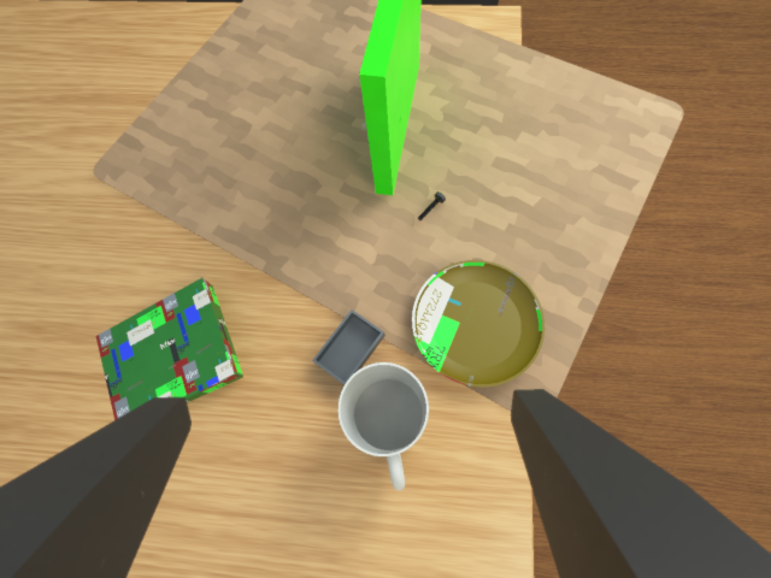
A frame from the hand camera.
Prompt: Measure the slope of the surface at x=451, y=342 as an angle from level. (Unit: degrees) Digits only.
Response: 0

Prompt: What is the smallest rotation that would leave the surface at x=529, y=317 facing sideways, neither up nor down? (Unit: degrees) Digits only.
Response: 58

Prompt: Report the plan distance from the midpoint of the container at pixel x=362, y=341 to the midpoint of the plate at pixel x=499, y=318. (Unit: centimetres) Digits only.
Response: 14

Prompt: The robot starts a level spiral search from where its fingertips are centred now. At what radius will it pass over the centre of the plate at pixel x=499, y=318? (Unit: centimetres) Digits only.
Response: 14

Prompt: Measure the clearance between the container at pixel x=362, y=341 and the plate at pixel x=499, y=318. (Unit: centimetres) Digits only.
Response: 3

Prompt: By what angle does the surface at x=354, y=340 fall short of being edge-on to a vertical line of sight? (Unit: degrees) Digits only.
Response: 90

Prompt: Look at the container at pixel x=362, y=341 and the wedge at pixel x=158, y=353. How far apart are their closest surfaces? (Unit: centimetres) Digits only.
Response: 8

